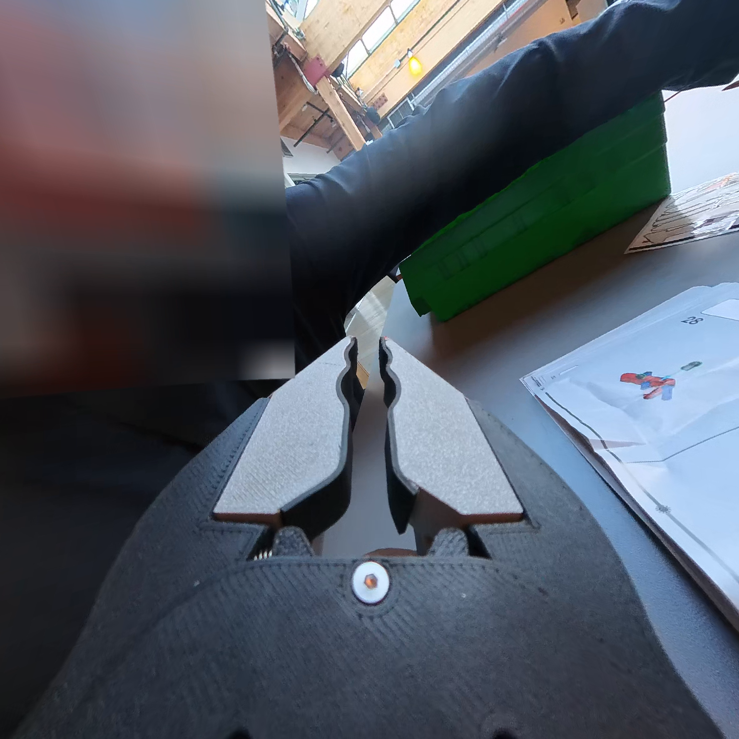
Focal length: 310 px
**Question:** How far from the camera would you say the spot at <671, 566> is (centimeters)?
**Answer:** 11.7 centimeters

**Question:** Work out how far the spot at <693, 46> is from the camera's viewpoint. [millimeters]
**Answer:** 212 millimeters

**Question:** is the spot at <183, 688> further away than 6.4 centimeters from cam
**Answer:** no

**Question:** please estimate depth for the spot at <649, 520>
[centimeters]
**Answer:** 12.1 centimeters

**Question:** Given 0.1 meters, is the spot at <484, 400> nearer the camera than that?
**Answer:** no

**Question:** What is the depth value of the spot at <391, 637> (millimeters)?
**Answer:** 44 millimeters

